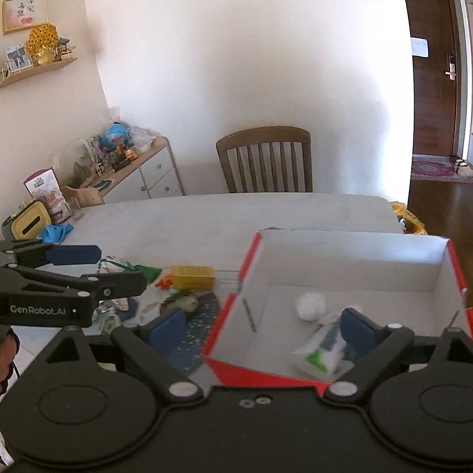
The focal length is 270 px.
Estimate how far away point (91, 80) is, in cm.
106.9
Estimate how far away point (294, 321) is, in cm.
38.6
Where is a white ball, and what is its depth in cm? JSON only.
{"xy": [310, 306], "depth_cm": 37.4}
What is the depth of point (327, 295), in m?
0.411
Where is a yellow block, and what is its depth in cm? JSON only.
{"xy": [191, 277], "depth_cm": 43.7}
